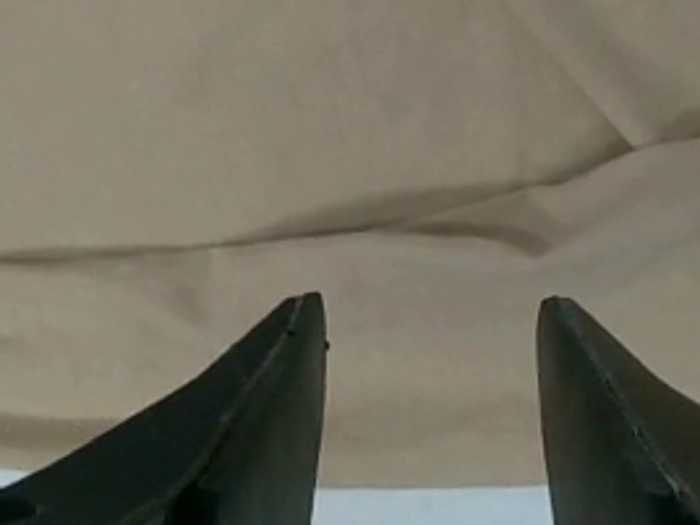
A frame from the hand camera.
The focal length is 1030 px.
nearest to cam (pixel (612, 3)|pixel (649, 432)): Pixel (649, 432)
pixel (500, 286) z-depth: 28.7 cm
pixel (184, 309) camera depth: 31.9 cm
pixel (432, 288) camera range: 29.4 cm
